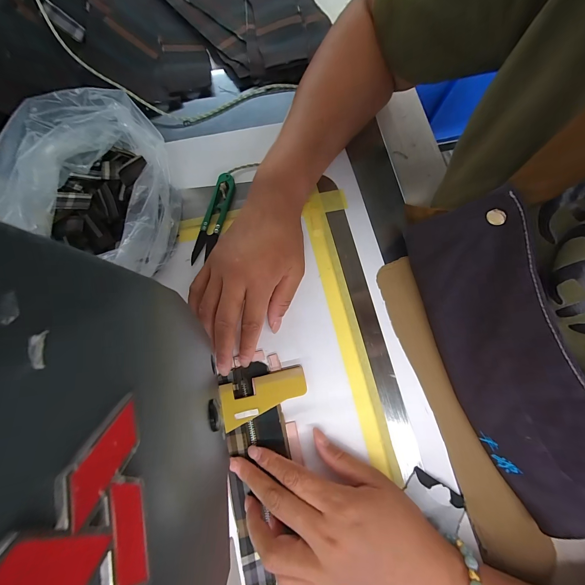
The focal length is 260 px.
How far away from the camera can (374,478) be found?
0.215 meters

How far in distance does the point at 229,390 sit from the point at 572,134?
29.5cm

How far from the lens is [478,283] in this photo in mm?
200

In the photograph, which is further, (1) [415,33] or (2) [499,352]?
(1) [415,33]

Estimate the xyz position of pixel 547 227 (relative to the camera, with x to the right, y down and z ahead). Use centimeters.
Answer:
(16.9, -4.3, 17.3)

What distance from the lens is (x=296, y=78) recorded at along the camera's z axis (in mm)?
319

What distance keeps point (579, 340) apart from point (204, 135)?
384 mm

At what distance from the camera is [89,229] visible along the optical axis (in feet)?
0.834

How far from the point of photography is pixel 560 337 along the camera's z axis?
15.3 centimetres

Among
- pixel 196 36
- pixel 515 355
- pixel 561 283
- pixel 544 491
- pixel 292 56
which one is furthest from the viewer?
pixel 196 36

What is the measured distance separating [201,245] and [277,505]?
0.789ft

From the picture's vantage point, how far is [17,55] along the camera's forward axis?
260 millimetres

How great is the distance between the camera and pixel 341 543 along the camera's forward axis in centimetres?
17.9

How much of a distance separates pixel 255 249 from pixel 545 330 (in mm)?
205

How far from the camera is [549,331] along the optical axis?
0.156 m

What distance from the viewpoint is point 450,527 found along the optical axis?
0.732 feet

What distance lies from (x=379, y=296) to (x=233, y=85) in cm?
31.4

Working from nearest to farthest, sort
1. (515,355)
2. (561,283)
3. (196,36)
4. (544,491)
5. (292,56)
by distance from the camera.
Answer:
(561,283), (515,355), (544,491), (292,56), (196,36)

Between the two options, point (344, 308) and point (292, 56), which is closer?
point (344, 308)

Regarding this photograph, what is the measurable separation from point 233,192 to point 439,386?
29.0 cm

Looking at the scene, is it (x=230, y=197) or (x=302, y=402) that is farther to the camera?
(x=230, y=197)

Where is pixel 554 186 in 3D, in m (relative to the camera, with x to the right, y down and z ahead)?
(0.158, -0.064, 0.158)

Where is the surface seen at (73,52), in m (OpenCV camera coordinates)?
(-0.238, -0.261, 0.285)
